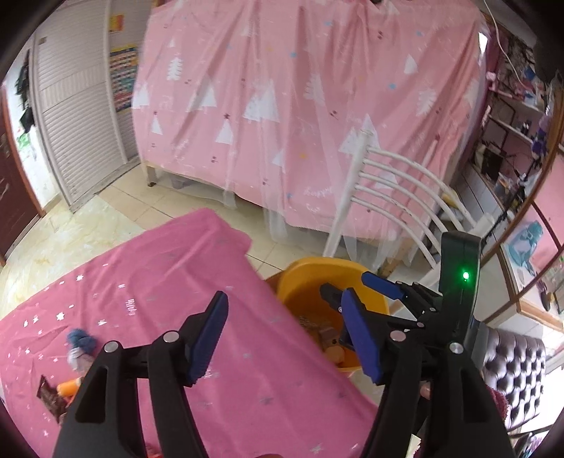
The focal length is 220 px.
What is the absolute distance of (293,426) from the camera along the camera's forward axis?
150 millimetres

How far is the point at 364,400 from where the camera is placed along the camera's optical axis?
0.558 feet

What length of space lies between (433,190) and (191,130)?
1.317 metres

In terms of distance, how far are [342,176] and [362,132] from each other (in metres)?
0.537

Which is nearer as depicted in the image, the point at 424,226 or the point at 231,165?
the point at 424,226

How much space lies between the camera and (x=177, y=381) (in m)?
0.053

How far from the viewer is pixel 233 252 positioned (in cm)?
28.6

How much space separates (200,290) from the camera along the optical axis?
0.242 m

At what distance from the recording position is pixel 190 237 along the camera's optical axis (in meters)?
0.294

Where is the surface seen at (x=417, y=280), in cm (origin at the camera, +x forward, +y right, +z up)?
(119.8, 87.5, -26.1)

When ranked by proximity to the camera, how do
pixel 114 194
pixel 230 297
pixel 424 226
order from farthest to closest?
1. pixel 114 194
2. pixel 424 226
3. pixel 230 297

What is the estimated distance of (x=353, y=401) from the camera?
0.557 ft

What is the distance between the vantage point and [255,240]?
1314mm

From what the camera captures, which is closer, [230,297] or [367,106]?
[230,297]

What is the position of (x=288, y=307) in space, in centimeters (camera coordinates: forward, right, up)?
(50.1, 1.2, -16.0)

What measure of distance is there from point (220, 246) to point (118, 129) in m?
2.204

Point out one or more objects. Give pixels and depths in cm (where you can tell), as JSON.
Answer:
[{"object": "bin", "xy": [303, 282], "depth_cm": 46.7}, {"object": "blue crumpled tuft", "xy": [81, 340]}, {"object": "purple tufted seat", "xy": [511, 363]}, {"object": "white slatted chair", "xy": [405, 190], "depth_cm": 44.2}, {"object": "pink-clothed table", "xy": [169, 274], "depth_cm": 25.0}, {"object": "dark wrapper", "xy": [49, 394]}]

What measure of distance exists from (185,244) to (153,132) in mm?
1420
